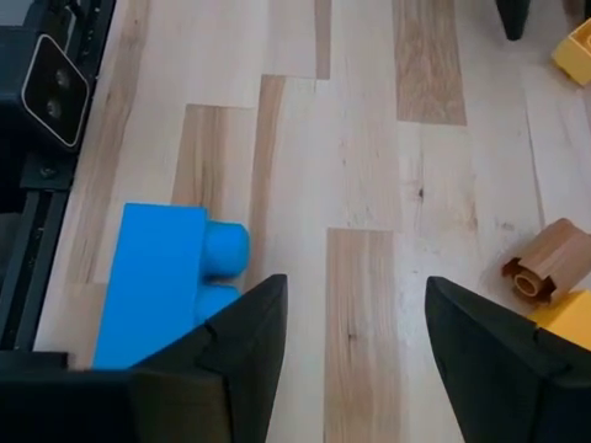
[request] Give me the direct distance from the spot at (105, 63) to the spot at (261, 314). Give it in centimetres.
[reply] About 23.8 centimetres.
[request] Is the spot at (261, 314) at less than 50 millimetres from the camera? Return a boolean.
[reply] False
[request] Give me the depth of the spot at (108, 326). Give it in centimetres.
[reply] About 17.4 centimetres.
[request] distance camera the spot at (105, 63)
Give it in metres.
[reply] About 0.255 metres.
